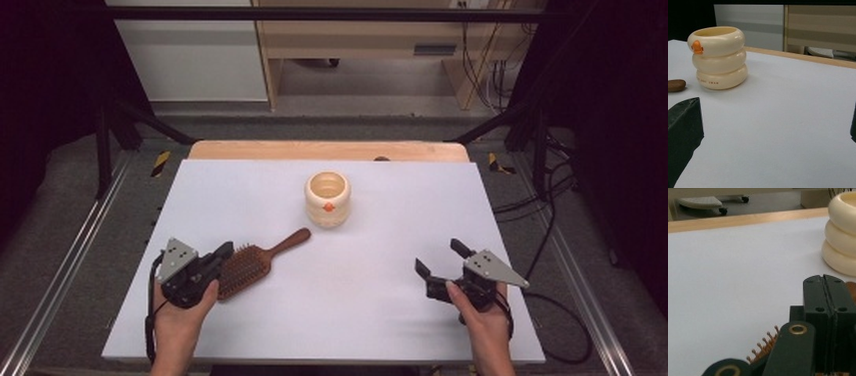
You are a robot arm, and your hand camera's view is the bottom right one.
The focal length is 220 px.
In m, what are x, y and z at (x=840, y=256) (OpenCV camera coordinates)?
(0.111, -0.036, 0.303)

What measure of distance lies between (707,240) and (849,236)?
238 mm

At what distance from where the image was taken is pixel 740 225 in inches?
19.18

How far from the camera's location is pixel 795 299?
0.919 feet

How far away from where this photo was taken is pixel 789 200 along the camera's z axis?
219.9 cm

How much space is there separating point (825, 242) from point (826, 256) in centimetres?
2.3

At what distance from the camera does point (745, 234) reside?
0.41m

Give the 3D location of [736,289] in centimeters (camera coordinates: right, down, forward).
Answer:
(-3.1, 1.0, 29.8)

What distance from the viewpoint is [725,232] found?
0.42 metres

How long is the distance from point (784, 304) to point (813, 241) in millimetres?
170

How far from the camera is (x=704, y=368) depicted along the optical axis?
21.5cm

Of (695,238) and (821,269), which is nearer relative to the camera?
(821,269)

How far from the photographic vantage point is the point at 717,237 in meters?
0.41

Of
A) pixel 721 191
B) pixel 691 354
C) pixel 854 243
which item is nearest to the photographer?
pixel 691 354

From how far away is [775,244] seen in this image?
387mm

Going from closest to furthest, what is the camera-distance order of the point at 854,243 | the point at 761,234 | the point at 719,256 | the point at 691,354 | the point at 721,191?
the point at 691,354 < the point at 854,243 < the point at 719,256 < the point at 761,234 < the point at 721,191

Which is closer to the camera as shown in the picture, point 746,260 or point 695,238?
point 746,260

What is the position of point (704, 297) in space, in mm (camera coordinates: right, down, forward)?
(-69, 19, 288)

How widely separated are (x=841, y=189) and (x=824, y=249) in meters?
1.48

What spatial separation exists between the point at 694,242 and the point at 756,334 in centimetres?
22.0

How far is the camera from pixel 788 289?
295mm

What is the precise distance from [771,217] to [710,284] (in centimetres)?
27.6

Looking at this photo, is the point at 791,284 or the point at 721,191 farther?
the point at 721,191
